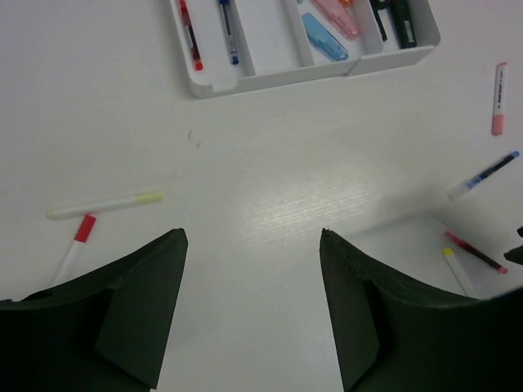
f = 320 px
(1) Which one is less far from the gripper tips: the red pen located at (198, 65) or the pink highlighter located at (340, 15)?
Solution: The red pen is nearest.
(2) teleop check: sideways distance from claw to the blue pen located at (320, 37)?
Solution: Approximately 87 mm right.
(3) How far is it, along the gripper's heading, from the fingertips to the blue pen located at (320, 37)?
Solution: 367 mm ahead.
